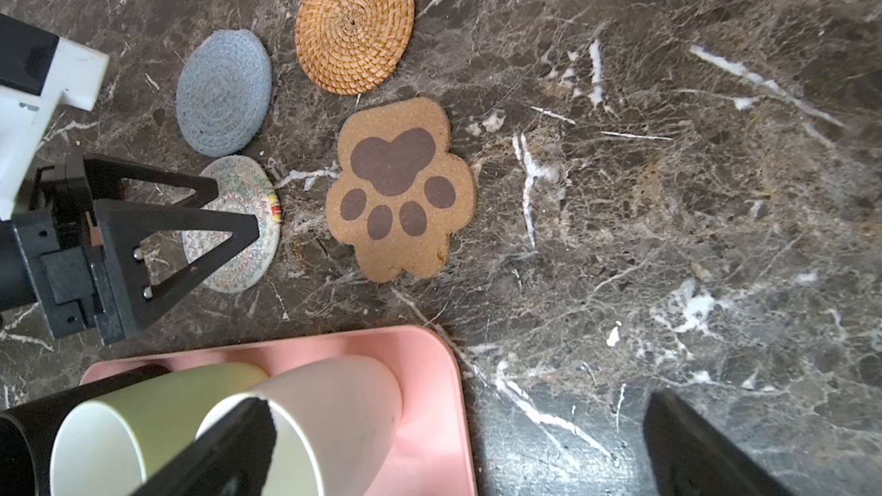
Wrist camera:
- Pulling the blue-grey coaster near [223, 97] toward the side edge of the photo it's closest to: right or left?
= left
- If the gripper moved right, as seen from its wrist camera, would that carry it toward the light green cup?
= no
